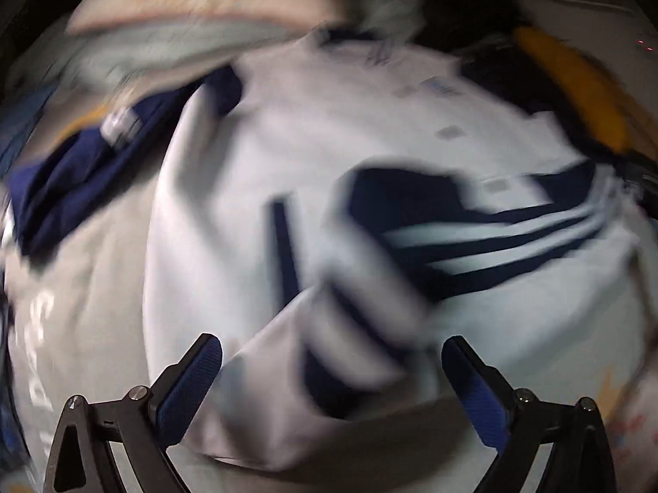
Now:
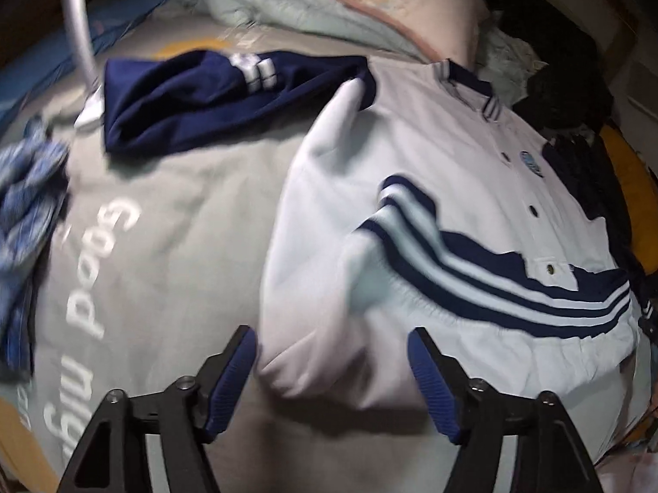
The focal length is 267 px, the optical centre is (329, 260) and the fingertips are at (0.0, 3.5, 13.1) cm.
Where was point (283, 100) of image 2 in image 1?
[135, 145]
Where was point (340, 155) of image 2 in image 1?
[200, 173]
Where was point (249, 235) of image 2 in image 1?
[126, 285]
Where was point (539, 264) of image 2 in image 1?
[476, 188]
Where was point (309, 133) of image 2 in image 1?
[162, 167]
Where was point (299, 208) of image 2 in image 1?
[167, 241]
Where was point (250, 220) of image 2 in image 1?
[125, 271]
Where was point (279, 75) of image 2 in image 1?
[139, 123]
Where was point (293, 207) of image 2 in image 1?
[160, 243]
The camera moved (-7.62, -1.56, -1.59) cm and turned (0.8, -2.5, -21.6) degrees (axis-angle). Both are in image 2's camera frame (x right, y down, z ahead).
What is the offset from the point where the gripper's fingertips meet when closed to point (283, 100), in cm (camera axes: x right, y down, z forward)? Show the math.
Match in image 1: (135, 145)
Lens distortion: too large to triangulate
Depth ≈ 19.8 cm
Right of the camera ≈ -3.9 cm
Down from the camera ≈ -13.9 cm
Offset = (right, down, depth) − fingertips = (-3.9, -13.9, 19.8) − (0.0, 3.5, 13.1) = (-3.9, -17.4, 6.7) cm
Is that point where the fingertips would close? no
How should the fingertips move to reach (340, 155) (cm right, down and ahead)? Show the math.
Match in image 1: (200, 173)
Lens distortion: too large to triangulate
Depth ≈ 20.1 cm
Right of the camera ≈ 0.9 cm
Down from the camera ≈ -8.4 cm
Offset = (right, down, depth) − fingertips = (0.9, -8.4, 20.1) − (0.0, 3.5, 13.1) = (0.9, -11.9, 7.0) cm
Is that point where the fingertips would close? no
